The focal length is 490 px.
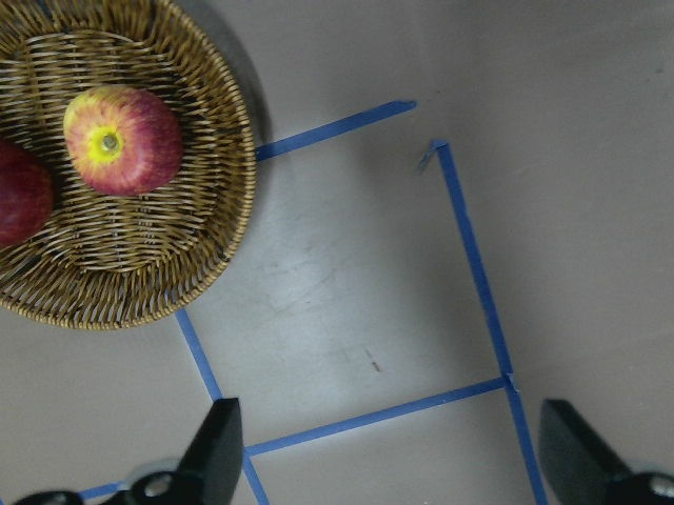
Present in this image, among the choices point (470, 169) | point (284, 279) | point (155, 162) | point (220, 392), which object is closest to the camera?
point (155, 162)

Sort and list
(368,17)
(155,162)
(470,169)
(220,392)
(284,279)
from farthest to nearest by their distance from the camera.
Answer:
1. (220,392)
2. (284,279)
3. (470,169)
4. (368,17)
5. (155,162)

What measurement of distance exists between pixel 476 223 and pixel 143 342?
282 mm

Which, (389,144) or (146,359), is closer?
(389,144)

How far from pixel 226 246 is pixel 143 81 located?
0.133 metres

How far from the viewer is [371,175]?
36.3cm

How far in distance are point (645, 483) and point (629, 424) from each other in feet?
1.221

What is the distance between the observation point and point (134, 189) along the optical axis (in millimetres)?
319

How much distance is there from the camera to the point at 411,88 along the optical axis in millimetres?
347

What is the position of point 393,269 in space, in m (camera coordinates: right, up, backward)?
(0.036, -0.014, -0.381)

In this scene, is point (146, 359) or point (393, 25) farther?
point (146, 359)

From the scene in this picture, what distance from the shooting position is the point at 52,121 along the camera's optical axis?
0.355m

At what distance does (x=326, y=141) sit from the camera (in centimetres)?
35.8

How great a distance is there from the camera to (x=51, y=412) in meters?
0.419

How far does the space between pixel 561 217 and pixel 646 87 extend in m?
0.104

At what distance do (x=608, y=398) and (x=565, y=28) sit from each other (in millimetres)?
289

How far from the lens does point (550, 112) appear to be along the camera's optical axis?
0.348m

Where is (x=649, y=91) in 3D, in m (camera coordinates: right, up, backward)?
(0.212, 0.113, -0.343)

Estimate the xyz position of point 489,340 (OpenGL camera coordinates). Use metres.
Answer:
(0.114, -0.071, -0.393)

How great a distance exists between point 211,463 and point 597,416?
39.4 centimetres

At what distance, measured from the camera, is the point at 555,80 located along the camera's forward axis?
0.343m

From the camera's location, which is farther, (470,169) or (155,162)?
(470,169)

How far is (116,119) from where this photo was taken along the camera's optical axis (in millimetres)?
301
